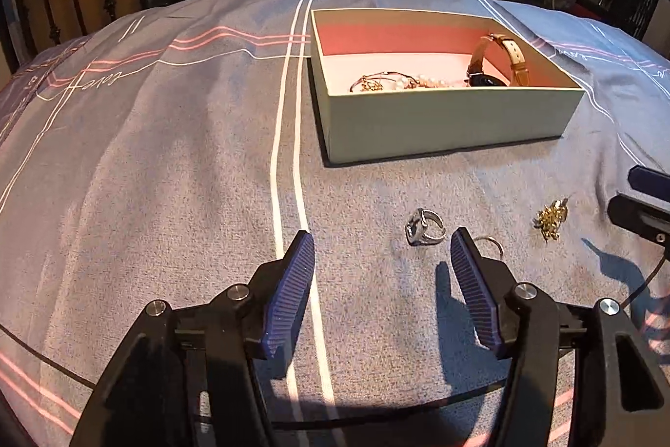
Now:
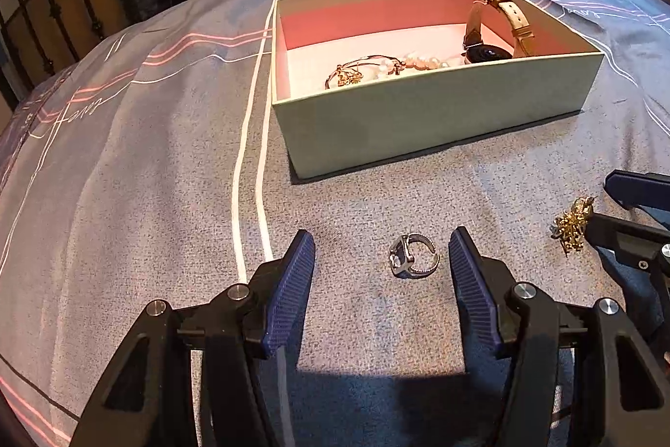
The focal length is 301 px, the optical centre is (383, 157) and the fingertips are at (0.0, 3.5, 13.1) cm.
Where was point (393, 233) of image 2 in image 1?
[409, 212]
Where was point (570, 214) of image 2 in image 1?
[549, 210]
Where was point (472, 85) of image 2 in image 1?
[475, 105]
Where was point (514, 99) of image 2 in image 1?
[508, 119]
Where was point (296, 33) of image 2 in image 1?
[329, 42]
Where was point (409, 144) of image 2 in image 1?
[422, 146]
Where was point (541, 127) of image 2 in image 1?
[527, 145]
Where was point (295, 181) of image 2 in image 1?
[327, 164]
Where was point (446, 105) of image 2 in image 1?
[456, 117]
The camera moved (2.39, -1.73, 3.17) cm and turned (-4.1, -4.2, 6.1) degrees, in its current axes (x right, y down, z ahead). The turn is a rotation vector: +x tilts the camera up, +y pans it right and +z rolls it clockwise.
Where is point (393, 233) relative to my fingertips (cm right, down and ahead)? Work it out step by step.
In image 1: (409, 212)
Lens distortion: small
Without the rotation = (409, 212) rotated by (4.1, 4.2, -6.1) degrees = (436, 186)
Disparity in y = 186 - 233 = -47 px
Pixels from centre = 186 - 157 = 29 px
Depth = (focal length * move down - pixels from centre * move ahead) / disparity = (301 * (-1.73) - 29 * 3.17) / (-47) = (-520.73 - 91.93) / (-47) = -612.66 / (-47) = 13.0 cm
Right of the camera = (x - centre x) * depth / focal length = (393 - 383) * 13.0 / 301 = 0.4 cm
Down from the camera = (y - centre y) * depth / focal length = (233 - 157) * 13.0 / 301 = 3.3 cm
Offset = (right, down, depth) - fingertips = (0.4, 3.3, 13.0) - (0.0, 3.5, 13.1) = (0.4, -0.2, -0.1) cm
Between the fingers? yes
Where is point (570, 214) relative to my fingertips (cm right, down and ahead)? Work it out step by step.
In image 1: (549, 210)
Lens distortion: significant, but it mostly cancels in the depth
Without the rotation = (549, 210) rotated by (4.1, 4.2, -6.1) degrees = (581, 170)
Disparity in y = 170 - 214 = -44 px
Pixels from centre = 170 - 157 = 13 px
Depth = (focal length * move down - pixels from centre * move ahead) / disparity = (301 * (-1.73) - 13 * 3.17) / (-44) = (-520.73 - 41.21) / (-44) = -561.94 / (-44) = 12.8 cm
Right of the camera: about 9.4 cm
Down from the camera: about 2.9 cm
Offset = (right, down, depth) - fingertips = (9.4, 2.9, 12.8) - (0.0, 3.5, 13.1) = (9.4, -0.6, -0.3) cm
Between the fingers? no
